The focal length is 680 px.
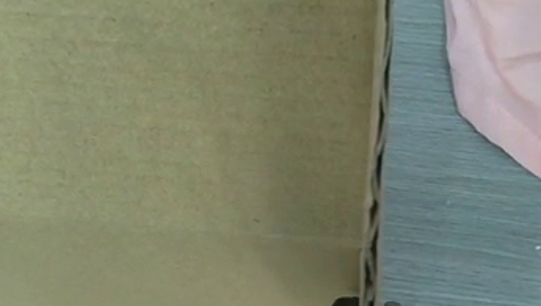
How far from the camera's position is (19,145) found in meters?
0.135

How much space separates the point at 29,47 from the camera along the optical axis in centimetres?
12.3

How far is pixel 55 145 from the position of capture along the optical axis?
5.22 inches

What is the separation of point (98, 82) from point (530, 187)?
0.285 meters

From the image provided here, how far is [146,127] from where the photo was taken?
0.408ft

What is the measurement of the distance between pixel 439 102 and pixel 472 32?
41 mm

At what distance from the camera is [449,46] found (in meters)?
0.369

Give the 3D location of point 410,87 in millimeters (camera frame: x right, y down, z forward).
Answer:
(79, -37, 380)

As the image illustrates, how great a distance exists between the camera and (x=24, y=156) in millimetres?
136

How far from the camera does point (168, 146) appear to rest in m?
0.126

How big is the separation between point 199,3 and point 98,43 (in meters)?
0.020

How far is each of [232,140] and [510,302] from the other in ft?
0.869

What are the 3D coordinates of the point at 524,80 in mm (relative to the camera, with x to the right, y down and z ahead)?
(138, -39, 358)

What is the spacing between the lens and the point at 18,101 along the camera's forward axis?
0.424 feet

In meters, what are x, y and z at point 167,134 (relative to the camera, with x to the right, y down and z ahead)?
(-0.017, -0.003, 0.124)

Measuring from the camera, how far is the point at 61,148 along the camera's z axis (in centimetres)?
13.3
